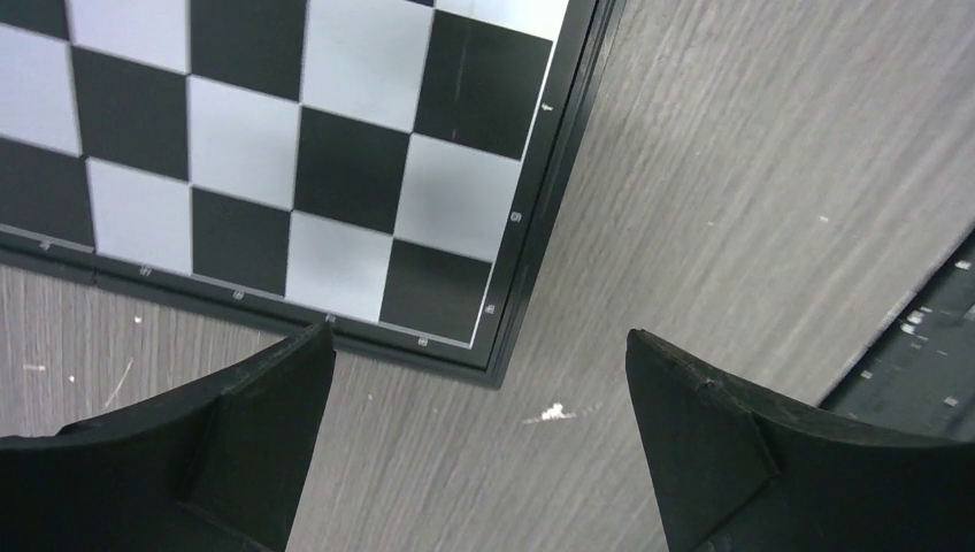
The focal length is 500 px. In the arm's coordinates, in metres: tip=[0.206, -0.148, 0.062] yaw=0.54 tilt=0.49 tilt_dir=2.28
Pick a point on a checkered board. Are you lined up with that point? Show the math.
Checkered board: pixel (262, 148)
Where the gripper would land: (491, 280)
Offset right in the image ~ -0.081 m
Offset up in the image ~ 0.050 m
Image right, in the arm's axes = (cos(yaw), sin(yaw)) = (cos(0.54), sin(0.54)) = (0.858, 0.514)
Image up, in the arm's axes = (-sin(yaw), cos(yaw)) = (-0.514, 0.858)
Move = offset right * image right + offset up * image up = -0.081 * (0.858, 0.514) + 0.050 * (-0.514, 0.858) = (-0.095, 0.001) m
New position = tip + move = (0.206, -0.148) + (-0.095, 0.001) = (0.111, -0.147) m
Distance to move = sqrt((-0.095)**2 + 0.001**2) = 0.095 m
Lined up (within 0.02 m)? 0.095 >= 0.02, so no
